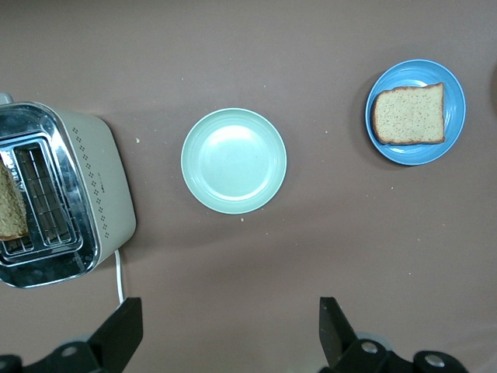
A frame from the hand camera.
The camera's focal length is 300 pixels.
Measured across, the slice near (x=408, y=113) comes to 0.137 m.
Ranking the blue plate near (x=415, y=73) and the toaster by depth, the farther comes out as the blue plate.
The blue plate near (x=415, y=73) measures 0.193 m across.
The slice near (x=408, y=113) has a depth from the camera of 0.568 m.
